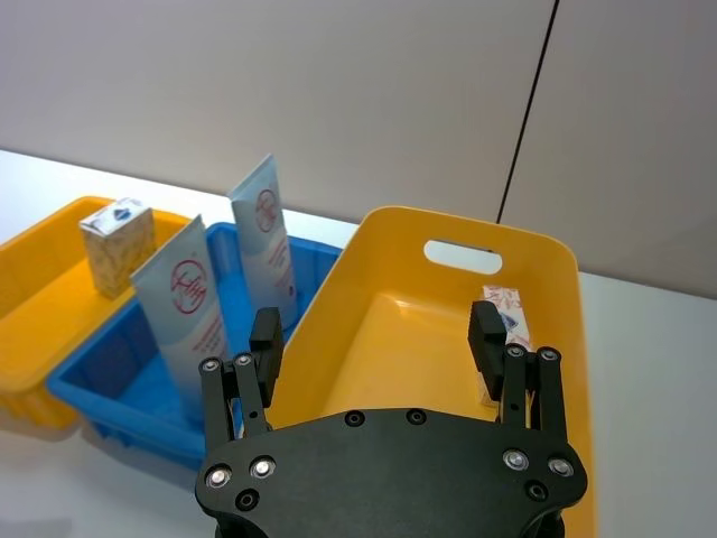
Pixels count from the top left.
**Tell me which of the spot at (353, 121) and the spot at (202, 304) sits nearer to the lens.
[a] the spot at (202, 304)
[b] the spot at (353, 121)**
a

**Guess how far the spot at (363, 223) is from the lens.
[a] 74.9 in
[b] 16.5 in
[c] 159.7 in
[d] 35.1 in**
b

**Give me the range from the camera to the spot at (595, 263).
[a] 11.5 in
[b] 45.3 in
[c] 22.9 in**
c

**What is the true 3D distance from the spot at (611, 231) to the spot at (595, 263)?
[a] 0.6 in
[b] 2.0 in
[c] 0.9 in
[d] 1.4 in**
b

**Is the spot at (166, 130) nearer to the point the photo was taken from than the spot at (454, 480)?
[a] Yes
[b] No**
b

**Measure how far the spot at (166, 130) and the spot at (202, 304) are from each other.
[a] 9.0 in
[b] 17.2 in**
b

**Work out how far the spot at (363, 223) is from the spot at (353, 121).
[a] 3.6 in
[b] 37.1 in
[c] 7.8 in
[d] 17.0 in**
c

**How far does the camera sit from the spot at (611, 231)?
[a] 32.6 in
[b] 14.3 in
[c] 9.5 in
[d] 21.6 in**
d

